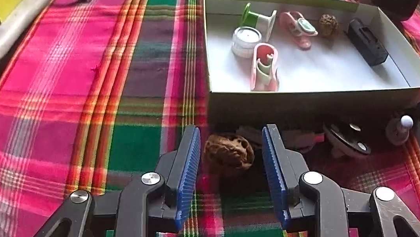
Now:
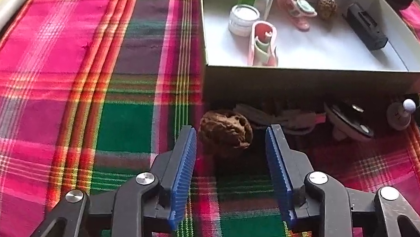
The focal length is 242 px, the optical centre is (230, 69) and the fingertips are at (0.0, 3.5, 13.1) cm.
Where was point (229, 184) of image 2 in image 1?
[233, 200]
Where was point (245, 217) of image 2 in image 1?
[247, 230]
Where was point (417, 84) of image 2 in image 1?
[416, 99]
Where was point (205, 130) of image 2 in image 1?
[210, 152]
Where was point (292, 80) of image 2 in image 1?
[292, 102]
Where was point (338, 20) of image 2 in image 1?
[340, 37]
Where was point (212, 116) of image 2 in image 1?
[216, 139]
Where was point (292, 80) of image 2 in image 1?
[292, 103]
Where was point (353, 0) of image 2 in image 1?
[354, 16]
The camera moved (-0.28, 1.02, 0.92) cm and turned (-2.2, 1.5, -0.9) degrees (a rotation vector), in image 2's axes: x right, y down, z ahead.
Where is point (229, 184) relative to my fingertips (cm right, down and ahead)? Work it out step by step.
In image 1: (233, 200)
Lens distortion: too large to triangulate
Depth by eye ≈ 13.2 cm
Right of the camera ≈ 0.0 cm
Down from the camera ≈ 6.7 cm
Offset = (right, down, depth) - fingertips = (0.0, 6.7, 13.2) - (0.0, 3.5, 13.1) = (0.0, 3.2, 0.1) cm
Would closing now pinch that exact spot? no
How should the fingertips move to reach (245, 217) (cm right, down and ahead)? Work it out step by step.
In image 1: (247, 230)
Lens distortion: too large to triangulate
Depth by eye ≈ 11.9 cm
Right of the camera ≈ 0.8 cm
Down from the camera ≈ 8.3 cm
Offset = (right, down, depth) - fingertips = (0.8, 8.3, 11.9) - (0.0, 3.5, 13.1) = (0.8, 4.8, -1.2) cm
Would closing now pinch that exact spot? no
